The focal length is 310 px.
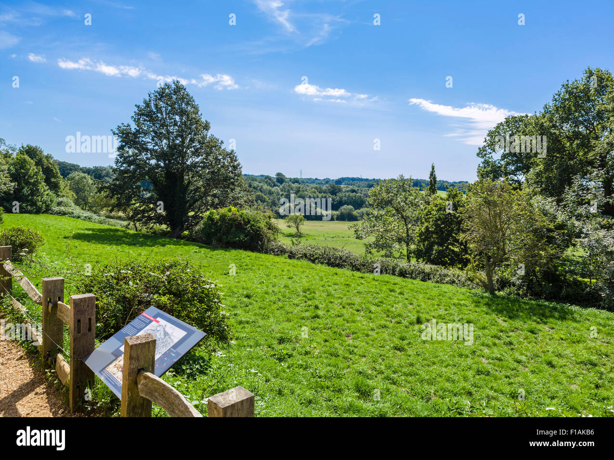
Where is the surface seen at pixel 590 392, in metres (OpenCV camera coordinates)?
(5.54, 3.19, 6.18)

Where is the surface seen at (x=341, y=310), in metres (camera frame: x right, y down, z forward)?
(1.10, 2.60, 10.13)

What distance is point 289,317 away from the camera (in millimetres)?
9223

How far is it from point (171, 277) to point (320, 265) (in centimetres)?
1174

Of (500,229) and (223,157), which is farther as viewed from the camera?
(223,157)

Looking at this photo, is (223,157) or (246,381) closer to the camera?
(246,381)

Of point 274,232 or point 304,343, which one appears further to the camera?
point 274,232

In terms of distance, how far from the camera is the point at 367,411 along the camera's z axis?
16.8 ft

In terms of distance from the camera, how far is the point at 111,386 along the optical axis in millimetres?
3137

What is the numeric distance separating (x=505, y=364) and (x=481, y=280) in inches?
289

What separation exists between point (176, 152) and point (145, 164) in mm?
2739

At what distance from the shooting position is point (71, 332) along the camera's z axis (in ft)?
11.9

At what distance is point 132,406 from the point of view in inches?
108

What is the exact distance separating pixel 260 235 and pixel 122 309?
15.3 metres

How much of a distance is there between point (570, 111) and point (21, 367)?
2975cm

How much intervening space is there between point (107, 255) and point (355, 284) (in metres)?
11.6

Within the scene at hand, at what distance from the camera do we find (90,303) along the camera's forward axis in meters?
3.75

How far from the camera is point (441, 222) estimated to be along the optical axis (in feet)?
65.3

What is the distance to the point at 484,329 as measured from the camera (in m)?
9.28

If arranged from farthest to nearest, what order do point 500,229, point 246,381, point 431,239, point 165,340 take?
point 431,239 > point 500,229 > point 246,381 > point 165,340

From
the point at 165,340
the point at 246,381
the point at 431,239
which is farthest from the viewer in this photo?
the point at 431,239

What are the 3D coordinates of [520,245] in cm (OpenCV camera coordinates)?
(859, 61, 1270)

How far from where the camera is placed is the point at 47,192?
38809mm
